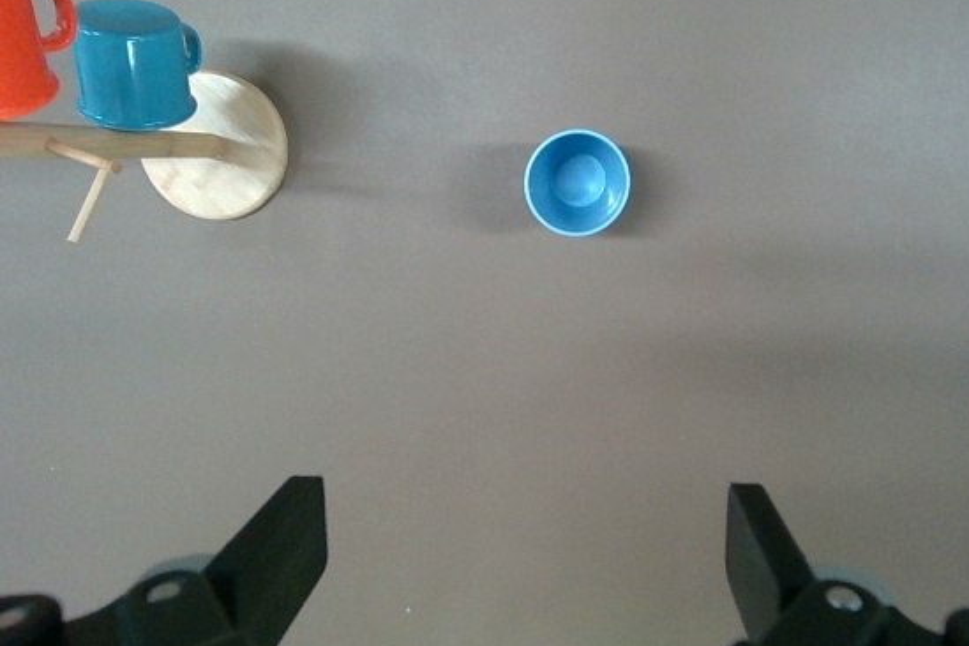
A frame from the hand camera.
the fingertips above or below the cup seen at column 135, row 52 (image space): Below
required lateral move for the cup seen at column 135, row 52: Left
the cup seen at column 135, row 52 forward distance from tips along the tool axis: 287 mm
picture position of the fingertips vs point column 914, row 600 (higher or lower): Higher
